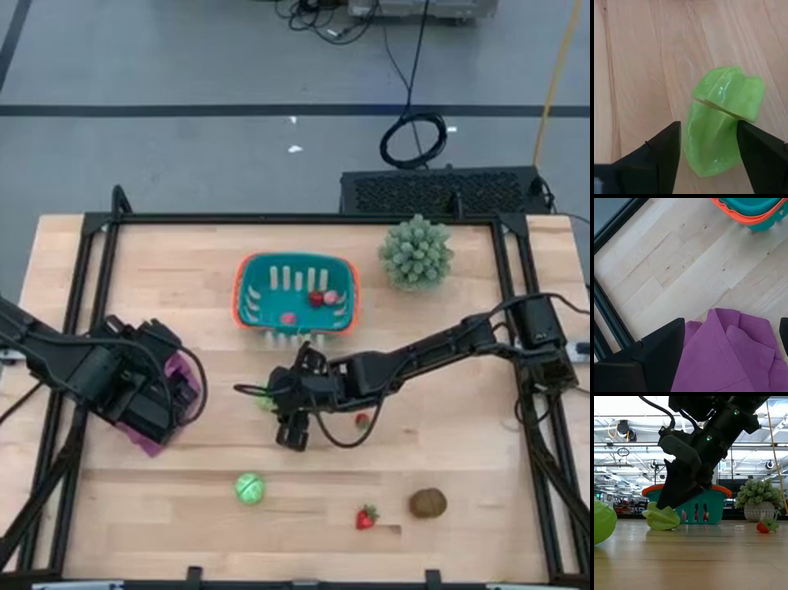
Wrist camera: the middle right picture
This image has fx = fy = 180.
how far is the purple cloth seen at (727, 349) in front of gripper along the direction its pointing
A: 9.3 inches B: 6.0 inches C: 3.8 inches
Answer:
C
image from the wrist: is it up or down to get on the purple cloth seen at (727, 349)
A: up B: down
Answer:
B
